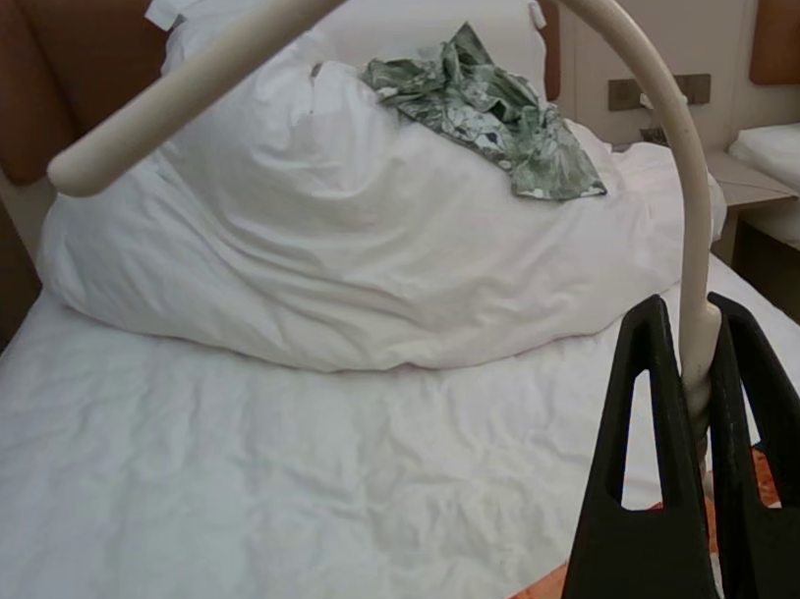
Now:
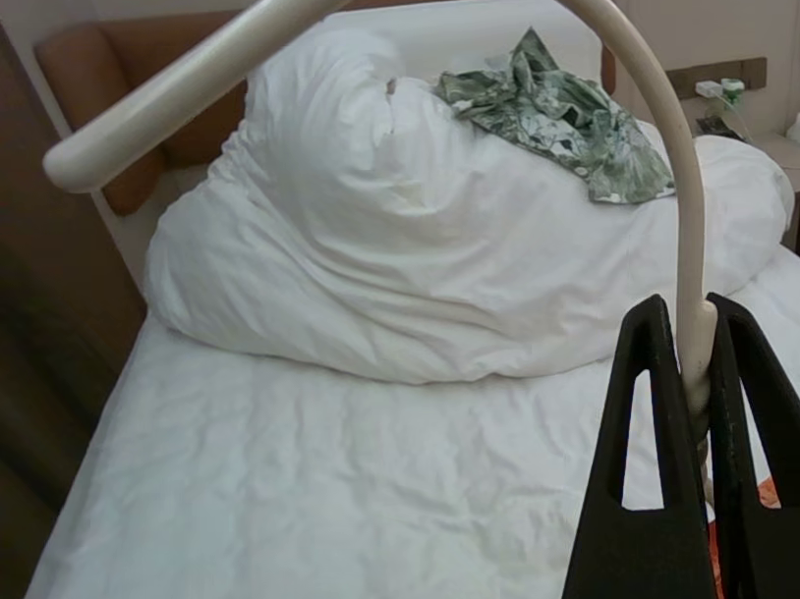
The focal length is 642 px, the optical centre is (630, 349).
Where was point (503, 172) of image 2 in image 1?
[425, 160]
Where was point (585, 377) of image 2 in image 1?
[500, 370]
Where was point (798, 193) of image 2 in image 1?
[732, 206]
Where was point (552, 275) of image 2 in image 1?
[471, 266]
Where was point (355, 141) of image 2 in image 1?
[271, 120]
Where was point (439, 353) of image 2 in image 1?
[351, 339]
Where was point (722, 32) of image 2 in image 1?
[668, 47]
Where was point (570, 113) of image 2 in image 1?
[498, 107]
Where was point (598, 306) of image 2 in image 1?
[516, 300]
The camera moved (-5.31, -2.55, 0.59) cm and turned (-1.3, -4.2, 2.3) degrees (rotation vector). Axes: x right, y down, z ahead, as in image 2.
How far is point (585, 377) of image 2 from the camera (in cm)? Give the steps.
In image 1: (500, 370)
Lens distortion: small
Corrected for the turn = (500, 370) rotated by (1.3, 4.2, -2.3) degrees = (549, 359)
Parallax in x = 549 − 585 = -36 px
Pixels from centre = 549 − 630 = -81 px
Depth = (focal length × move right − pixels from centre × move ahead) / parallax = (642 × (-5.31) − (-81) × 0.59) / (-36) = (-3409.02 − (-47.79)) / (-36) = -3361.23 / (-36) = 93.4 cm
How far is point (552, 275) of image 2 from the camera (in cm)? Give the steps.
In image 1: (471, 266)
Lens distortion: small
Corrected for the turn = (471, 266) rotated by (1.3, 4.2, -2.3) degrees = (516, 258)
Parallax in x = 516 − 552 = -36 px
Pixels from centre = 516 − 630 = -114 px
Depth = (focal length × move right − pixels from centre × move ahead) / parallax = (642 × (-5.31) − (-114) × 0.59) / (-36) = (-3409.02 − (-67.26)) / (-36) = -3341.76 / (-36) = 92.8 cm
